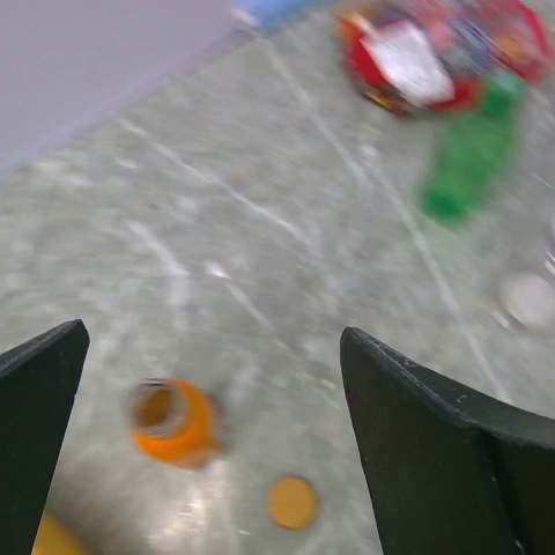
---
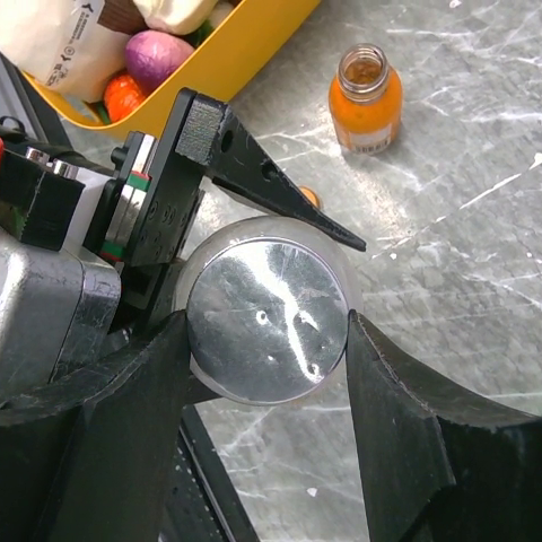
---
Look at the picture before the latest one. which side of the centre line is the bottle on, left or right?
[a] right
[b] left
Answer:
b
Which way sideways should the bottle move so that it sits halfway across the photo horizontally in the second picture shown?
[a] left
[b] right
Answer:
a
